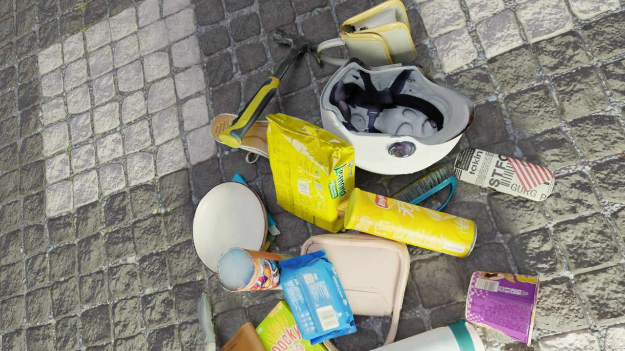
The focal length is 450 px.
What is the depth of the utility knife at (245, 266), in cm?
92.0
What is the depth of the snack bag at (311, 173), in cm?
80.4
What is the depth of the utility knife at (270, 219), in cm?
93.8
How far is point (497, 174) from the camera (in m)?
0.743
